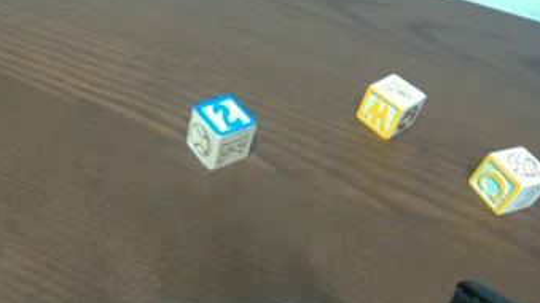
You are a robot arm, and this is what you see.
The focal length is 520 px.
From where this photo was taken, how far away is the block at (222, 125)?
303 mm
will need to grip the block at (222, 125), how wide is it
45 mm
